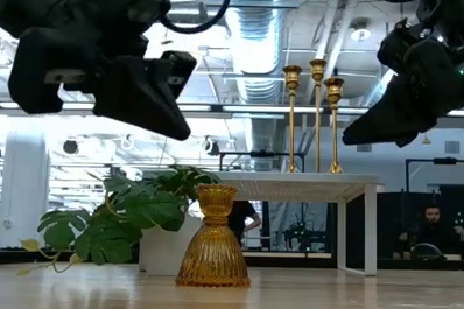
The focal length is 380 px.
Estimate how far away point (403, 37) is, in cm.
40.3
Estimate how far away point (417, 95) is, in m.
0.38
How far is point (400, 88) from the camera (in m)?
0.39
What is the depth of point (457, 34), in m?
0.43
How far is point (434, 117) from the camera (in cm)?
41.8
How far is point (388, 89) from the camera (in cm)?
40.2
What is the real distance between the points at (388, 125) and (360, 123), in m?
0.03
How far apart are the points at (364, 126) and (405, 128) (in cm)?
4.3
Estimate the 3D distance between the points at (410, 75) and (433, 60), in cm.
8.5
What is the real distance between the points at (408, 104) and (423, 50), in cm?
5.8
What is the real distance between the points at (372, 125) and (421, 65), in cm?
8.4
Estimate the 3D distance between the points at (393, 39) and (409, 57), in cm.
7.2
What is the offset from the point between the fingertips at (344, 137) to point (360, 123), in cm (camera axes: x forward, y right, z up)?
-2.0, 1.4, 1.1
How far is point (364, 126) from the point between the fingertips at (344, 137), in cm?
2.9
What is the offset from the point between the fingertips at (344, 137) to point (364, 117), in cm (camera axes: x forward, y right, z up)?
-2.2, 1.7, 1.7
